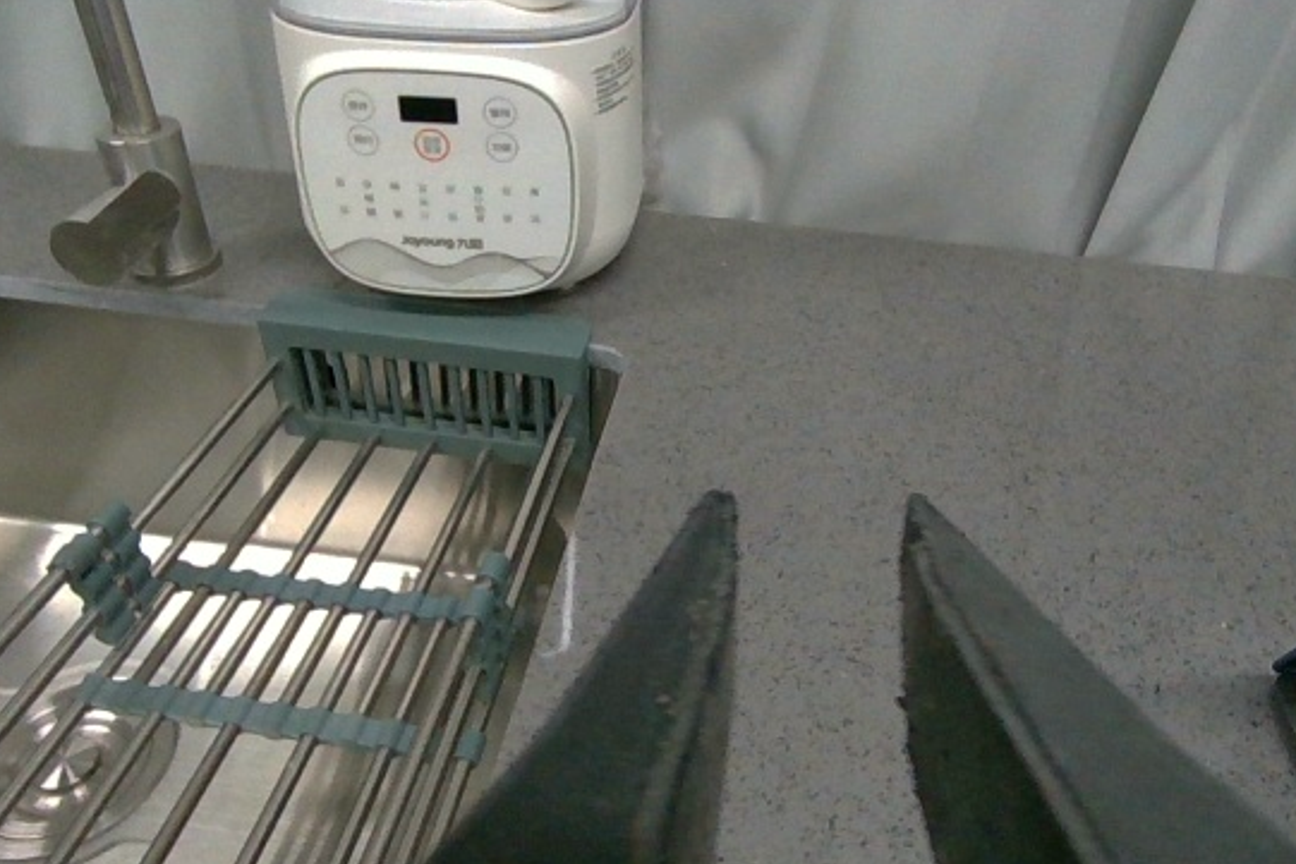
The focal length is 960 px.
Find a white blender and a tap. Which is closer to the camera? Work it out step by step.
White blender: at (458, 51), depth: about 47.4 cm
Tap: at (144, 230), depth: about 52.3 cm
Compare the depths: 47.4 < 52.3
Answer: white blender
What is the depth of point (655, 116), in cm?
68.8
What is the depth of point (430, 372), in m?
0.572
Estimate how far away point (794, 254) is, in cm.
65.1
